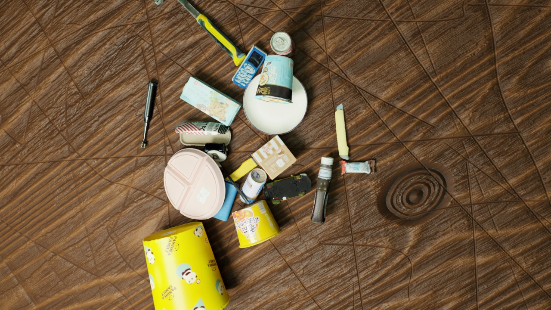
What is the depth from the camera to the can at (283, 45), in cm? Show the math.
Edge pixels: (282, 31), (282, 55)
Actual size parallel to the image plane ≈ 6.6 cm
Size in pixels = 55 - 31 = 24 px
Focal length ≈ 390 px
Distance from the camera = focal length · actual size / size in pixels = 390 · 6.6 / 24 = 107.2 cm
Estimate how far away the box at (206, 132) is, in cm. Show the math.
Edge pixels: (175, 132), (231, 132)
Actual size parallel to the image plane ≈ 16.9 cm
Size in pixels = 231 - 175 = 56 px
Distance from the camera = focal length · actual size / size in pixels = 390 · 16.9 / 56 = 117.7 cm
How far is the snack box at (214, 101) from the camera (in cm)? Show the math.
Edge pixels: (184, 85), (236, 115)
Actual size parallel to the image plane ≈ 18.0 cm
Size in pixels = √((236 - 184)² + (115 - 85)²) = 60 px
Distance from the camera = focal length · actual size / size in pixels = 390 · 18.0 / 60 = 117.0 cm
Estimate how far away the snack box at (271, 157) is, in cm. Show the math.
Edge pixels: (261, 168), (287, 147)
Actual size parallel to the image plane ≈ 9.8 cm
Size in pixels = √((287 - 261)² + (168 - 147)²) = 33 px
Distance from the camera = focal length · actual size / size in pixels = 390 · 9.8 / 33 = 115.8 cm
